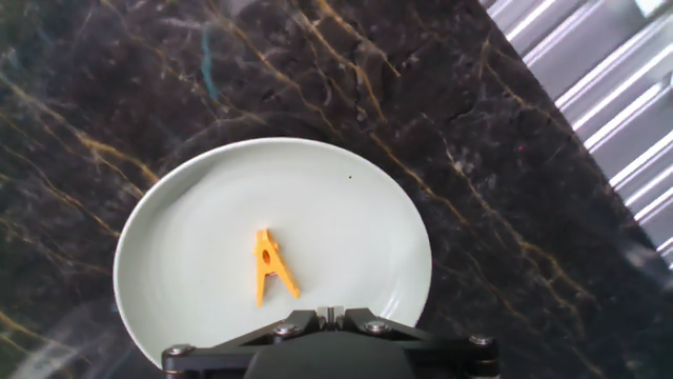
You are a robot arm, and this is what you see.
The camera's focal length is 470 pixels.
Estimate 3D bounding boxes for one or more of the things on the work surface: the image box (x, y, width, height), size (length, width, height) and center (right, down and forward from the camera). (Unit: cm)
white plate: [114, 138, 317, 228], [19.4, 14.7, 2.8], [-4.0, 3.5, 30.8] cm

